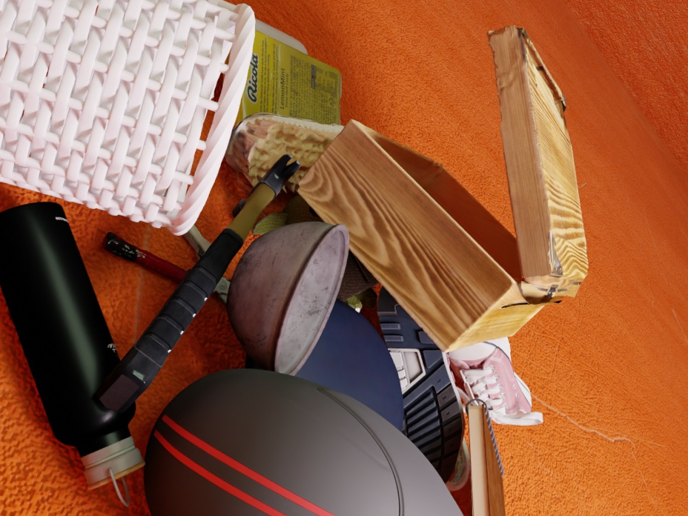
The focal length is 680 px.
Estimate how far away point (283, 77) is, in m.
0.824
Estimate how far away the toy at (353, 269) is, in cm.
78.1
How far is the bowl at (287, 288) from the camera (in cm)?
59.3
